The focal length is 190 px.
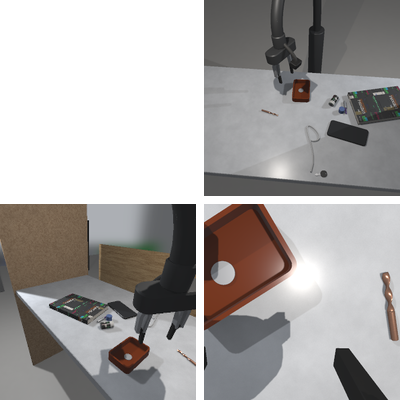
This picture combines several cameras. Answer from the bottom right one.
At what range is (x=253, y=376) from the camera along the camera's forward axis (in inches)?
8.12

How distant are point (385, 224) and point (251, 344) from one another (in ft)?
0.63

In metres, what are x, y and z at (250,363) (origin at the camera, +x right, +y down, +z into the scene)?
(-0.058, 0.069, 0.203)

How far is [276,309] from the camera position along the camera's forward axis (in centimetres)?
19.9

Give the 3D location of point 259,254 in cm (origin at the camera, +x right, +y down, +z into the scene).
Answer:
(-4.3, -4.8, 18.3)

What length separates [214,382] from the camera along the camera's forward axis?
19.8 centimetres

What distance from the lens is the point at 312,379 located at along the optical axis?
22.1 cm

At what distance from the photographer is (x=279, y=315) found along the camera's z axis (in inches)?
7.90

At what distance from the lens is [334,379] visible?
0.23 m

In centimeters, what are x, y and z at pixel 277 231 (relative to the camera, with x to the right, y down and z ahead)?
(-2.2, -6.2, 16.2)

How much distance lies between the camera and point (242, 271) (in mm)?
182

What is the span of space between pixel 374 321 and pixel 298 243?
122 mm

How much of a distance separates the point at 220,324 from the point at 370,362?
17.8cm

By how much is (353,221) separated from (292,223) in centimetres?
6.4

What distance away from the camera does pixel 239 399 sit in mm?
208

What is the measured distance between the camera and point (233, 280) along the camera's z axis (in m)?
0.18
